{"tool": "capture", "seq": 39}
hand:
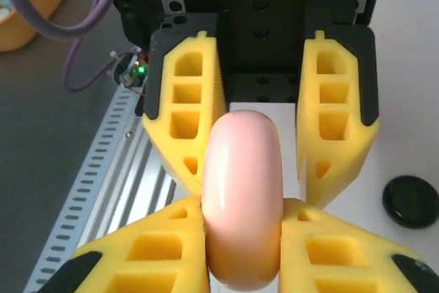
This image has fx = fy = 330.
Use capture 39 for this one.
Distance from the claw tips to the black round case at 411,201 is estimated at 10.2 in.
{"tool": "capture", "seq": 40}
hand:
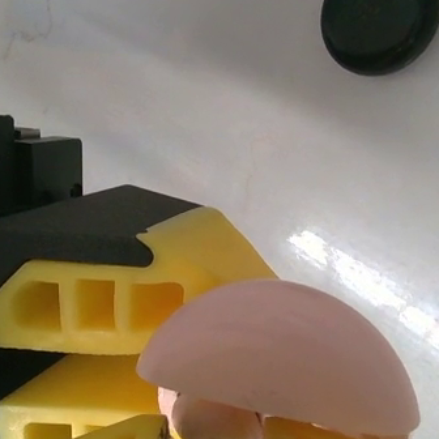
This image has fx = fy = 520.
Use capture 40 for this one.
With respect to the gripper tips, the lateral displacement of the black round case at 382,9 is 2.6 in to the right.
